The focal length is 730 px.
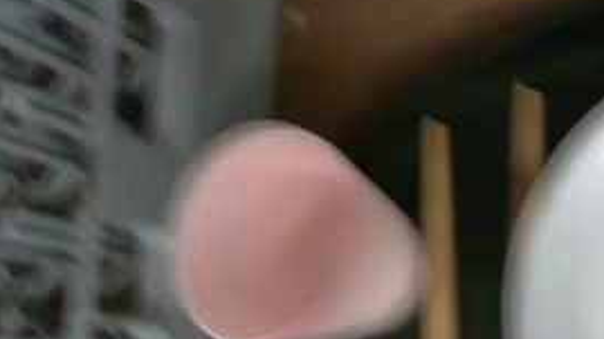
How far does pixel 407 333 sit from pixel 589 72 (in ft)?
0.422

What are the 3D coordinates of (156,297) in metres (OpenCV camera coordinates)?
(-0.059, 0.053, 0.298)

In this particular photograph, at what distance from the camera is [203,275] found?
0.264m

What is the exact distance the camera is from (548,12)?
309 mm

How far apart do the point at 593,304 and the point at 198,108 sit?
0.599ft

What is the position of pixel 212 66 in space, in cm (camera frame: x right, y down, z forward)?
(-3.9, -4.5, 33.7)

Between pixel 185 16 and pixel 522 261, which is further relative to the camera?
pixel 185 16

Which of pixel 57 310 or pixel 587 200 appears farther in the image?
pixel 57 310

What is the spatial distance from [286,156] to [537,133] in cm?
10.9

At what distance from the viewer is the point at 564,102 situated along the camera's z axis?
292mm

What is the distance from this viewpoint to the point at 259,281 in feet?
0.833

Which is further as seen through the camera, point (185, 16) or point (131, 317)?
point (185, 16)

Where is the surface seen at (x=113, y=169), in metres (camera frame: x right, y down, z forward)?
(-0.071, 0.001, 0.283)

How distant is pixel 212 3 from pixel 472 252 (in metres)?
0.161

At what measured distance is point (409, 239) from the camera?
29.4 cm

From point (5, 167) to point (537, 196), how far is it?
30.9 cm

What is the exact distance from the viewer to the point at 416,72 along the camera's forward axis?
0.334 meters

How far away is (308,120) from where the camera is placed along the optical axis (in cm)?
35.8

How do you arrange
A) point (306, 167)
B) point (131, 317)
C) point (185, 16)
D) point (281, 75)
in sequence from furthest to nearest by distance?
point (281, 75) > point (185, 16) > point (131, 317) > point (306, 167)

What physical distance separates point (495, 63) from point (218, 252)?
0.141 m

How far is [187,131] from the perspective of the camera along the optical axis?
0.318 meters

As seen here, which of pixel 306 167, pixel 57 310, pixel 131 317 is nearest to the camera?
pixel 306 167

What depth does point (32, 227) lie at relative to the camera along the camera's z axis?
1.320ft
